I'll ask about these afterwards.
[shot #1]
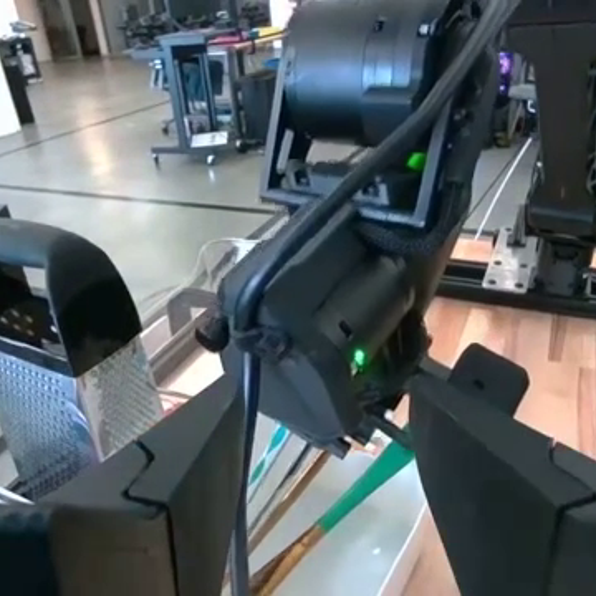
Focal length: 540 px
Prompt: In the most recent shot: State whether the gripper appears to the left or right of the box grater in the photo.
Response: right

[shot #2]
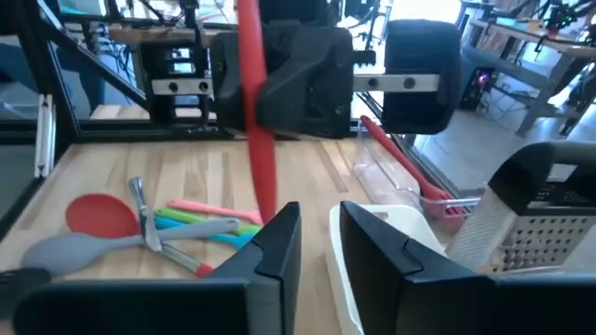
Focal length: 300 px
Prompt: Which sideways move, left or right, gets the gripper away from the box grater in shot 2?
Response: left

